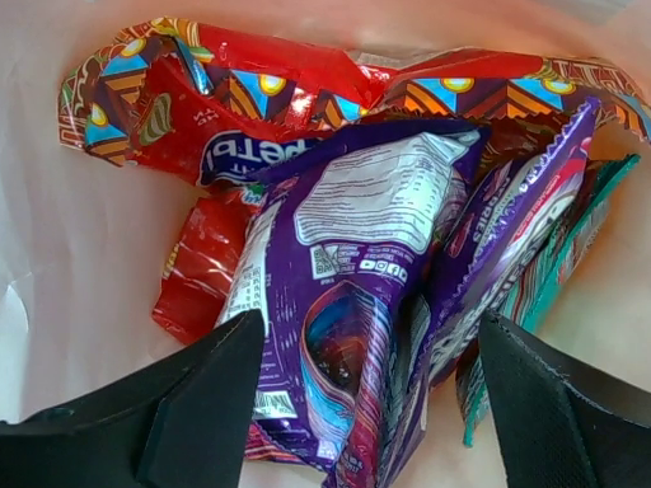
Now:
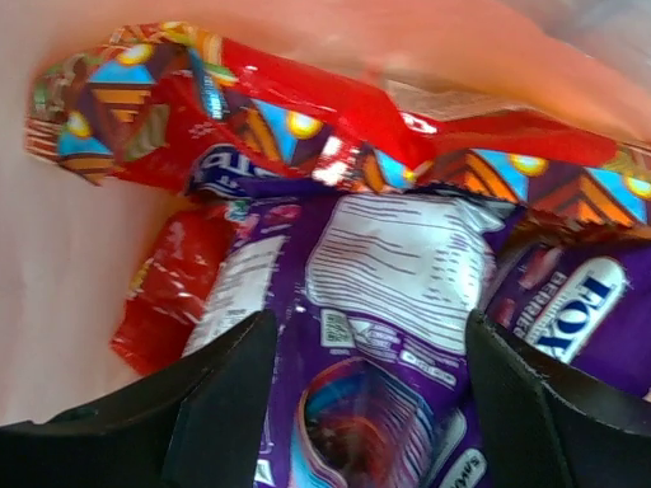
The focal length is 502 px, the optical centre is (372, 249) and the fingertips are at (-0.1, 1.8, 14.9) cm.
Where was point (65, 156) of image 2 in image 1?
[91, 144]
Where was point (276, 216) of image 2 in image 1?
[280, 189]
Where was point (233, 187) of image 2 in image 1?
[244, 173]
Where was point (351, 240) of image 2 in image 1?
[334, 188]
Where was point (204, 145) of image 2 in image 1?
[209, 131]
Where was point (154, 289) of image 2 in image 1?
[185, 267]
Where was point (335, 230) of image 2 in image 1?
[321, 185]
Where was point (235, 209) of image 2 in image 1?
[250, 192]
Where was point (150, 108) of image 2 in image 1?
[154, 97]
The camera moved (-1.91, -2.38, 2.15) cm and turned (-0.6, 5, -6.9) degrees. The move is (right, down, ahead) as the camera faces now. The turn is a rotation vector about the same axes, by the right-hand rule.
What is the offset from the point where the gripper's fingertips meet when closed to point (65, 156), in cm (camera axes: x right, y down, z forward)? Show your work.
Match in image 1: (91, 144)
Lens distortion: small
With the camera's turn undone = (91, 144) rotated by (0.6, -5, 6.9) degrees = (46, 95)
Disparity in y = 95 − 156 = -61 px
Pixels from centre = 95 − 249 = -154 px
Depth = (focal length × move down − pixels from centre × move ahead) / disparity = (502 × (-2.38) − (-154) × 2.15) / (-61) = (-1194.76 − (-331.1)) / (-61) = -863.66 / (-61) = 14.2 cm
Right of the camera = (x − centre x) × depth / focal length = (65 − 372) × 14.2 / 502 = -8.7 cm
Down from the camera = (y − centre y) × depth / focal length = (156 − 249) × 14.2 / 502 = -2.6 cm
From the fingertips = (right, down, depth) − fingertips = (-8.7, -2.6, 14.2) − (-0.1, 1.8, 14.9) = (-8.6, -4.4, -0.7) cm
Would closing now pinch that exact spot? no
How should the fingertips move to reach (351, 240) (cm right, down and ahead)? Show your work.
Match in image 1: (334, 188)
Lens distortion: small
With the camera's turn undone = (334, 188) rotated by (0.6, -5, 6.9) degrees = (298, 175)
Disparity in y = 175 − 240 = -65 px
Pixels from centre = 175 − 249 = -74 px
Depth = (focal length × move down − pixels from centre × move ahead) / disparity = (502 × (-2.38) − (-74) × 2.15) / (-65) = (-1194.76 − (-159.1)) / (-65) = -1035.66 / (-65) = 15.9 cm
Right of the camera = (x − centre x) × depth / focal length = (351 − 372) × 15.9 / 502 = -0.7 cm
Down from the camera = (y − centre y) × depth / focal length = (240 − 249) × 15.9 / 502 = -0.3 cm
From the fingertips = (right, down, depth) − fingertips = (-0.7, -0.3, 15.9) − (-0.1, 1.8, 14.9) = (-0.6, -2.1, 1.0) cm
Would closing now pinch that exact spot? no
